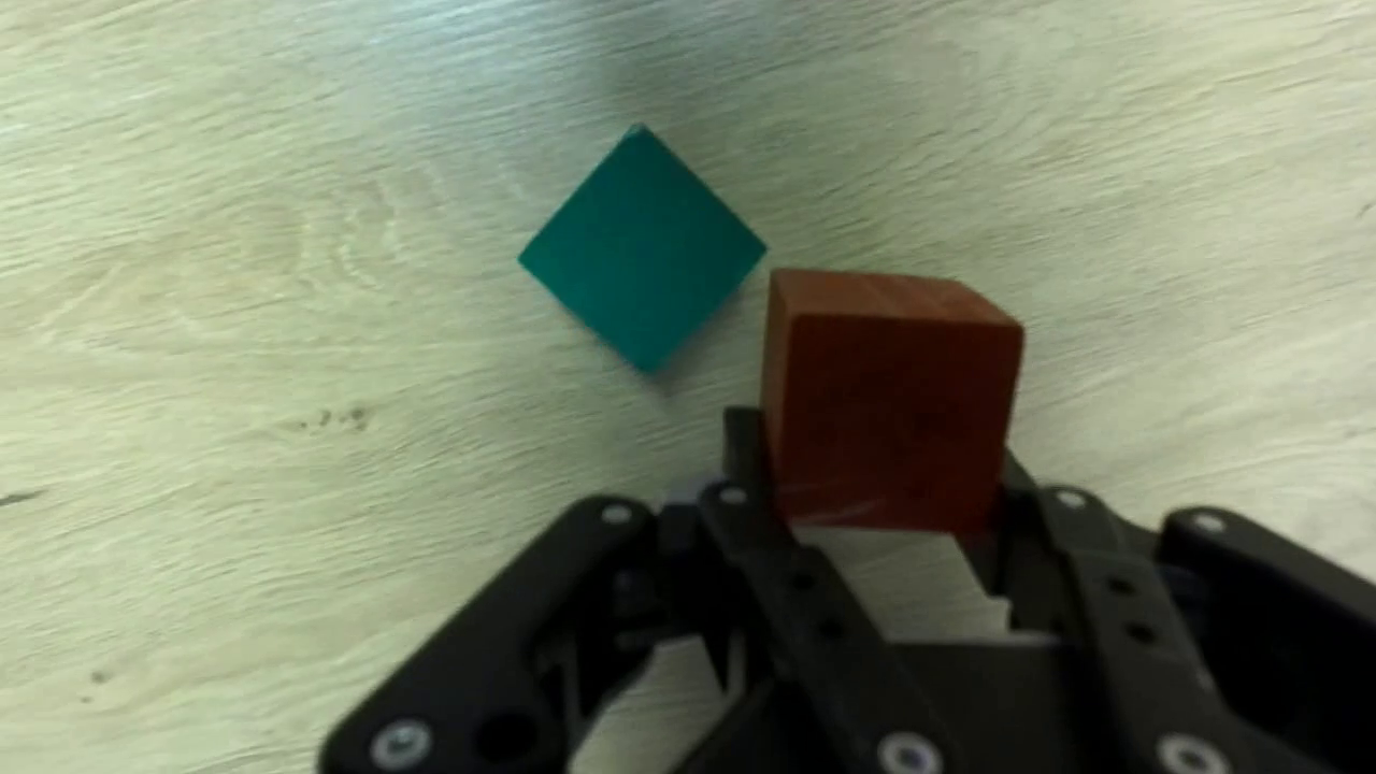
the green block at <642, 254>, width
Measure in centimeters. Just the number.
5.1

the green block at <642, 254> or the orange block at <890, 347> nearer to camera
orange block

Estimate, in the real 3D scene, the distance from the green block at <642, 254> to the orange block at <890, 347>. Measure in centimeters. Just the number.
10.2

